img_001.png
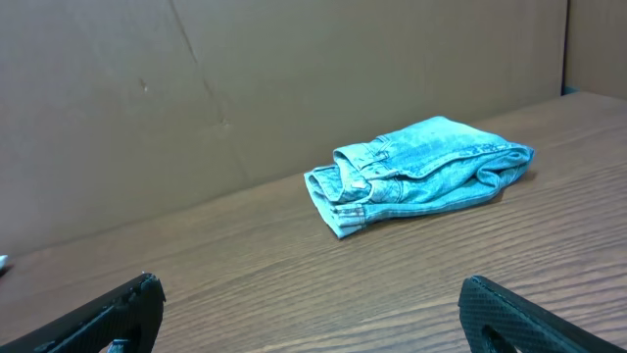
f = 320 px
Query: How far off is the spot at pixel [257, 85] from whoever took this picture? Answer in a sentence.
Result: It's roughly 56.6 centimetres from the lens.
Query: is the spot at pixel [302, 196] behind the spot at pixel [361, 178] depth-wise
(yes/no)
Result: yes
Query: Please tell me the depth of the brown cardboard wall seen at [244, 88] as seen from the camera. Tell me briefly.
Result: Roughly 56.6 centimetres from the viewpoint.
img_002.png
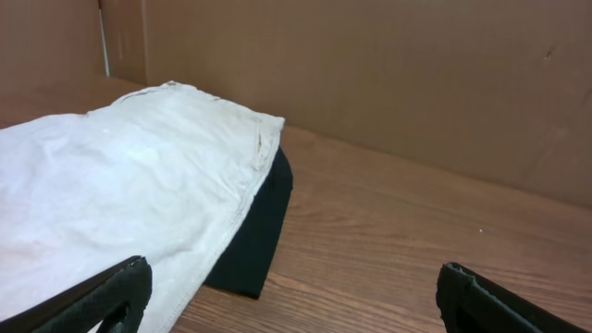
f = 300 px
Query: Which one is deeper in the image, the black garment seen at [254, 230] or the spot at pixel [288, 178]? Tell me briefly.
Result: Farther: the spot at pixel [288, 178]
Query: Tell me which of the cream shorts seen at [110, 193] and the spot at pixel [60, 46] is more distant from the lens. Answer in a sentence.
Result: The spot at pixel [60, 46] is further.
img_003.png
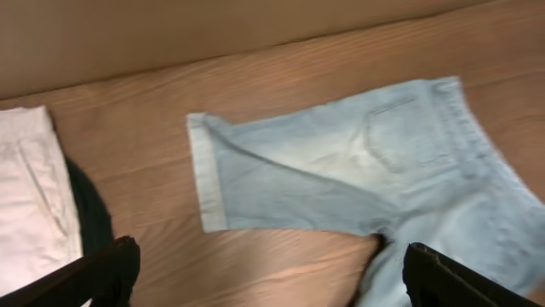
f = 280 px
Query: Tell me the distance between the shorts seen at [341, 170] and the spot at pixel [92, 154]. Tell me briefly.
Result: Somewhere around 40.3 centimetres.
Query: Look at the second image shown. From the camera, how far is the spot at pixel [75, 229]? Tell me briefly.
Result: Depth: 25.9 centimetres.
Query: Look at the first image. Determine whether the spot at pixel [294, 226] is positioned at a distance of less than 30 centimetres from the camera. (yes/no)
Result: no
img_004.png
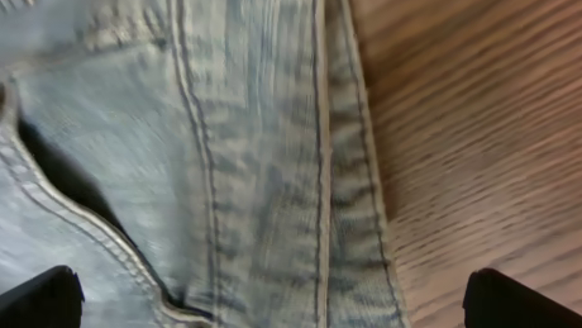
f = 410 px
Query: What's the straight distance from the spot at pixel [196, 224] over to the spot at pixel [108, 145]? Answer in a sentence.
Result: It's about 4.8 centimetres.
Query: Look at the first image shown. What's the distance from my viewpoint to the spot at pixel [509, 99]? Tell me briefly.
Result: Somewhere near 63.0 centimetres.
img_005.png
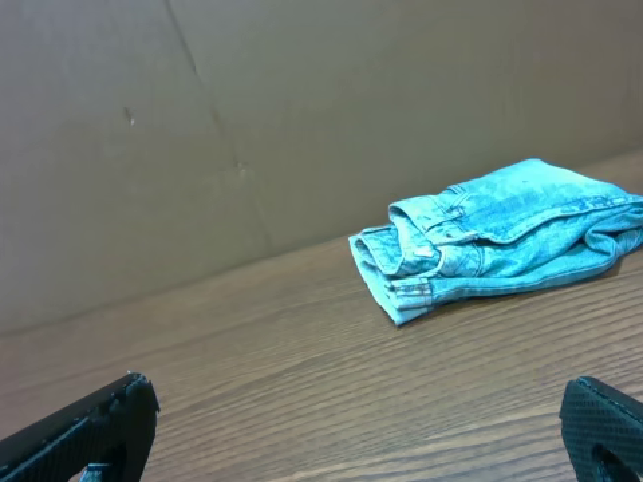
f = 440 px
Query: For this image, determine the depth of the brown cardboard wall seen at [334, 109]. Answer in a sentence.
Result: It's about 56.8 centimetres away.
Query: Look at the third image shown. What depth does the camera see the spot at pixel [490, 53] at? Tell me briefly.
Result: Depth: 57.3 centimetres.
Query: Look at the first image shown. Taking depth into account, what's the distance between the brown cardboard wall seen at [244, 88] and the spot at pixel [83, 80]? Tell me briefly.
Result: Best guess: 26.6 centimetres.
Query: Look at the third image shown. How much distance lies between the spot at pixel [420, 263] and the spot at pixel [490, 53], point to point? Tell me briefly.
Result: About 68.2 centimetres.
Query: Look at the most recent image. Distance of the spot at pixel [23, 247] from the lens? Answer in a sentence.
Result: It's about 64.4 centimetres away.
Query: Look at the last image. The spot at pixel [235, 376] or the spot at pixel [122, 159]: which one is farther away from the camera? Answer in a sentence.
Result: The spot at pixel [122, 159] is farther.
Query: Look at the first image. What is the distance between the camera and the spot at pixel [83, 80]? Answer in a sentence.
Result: It's roughly 53.0 centimetres from the lens.
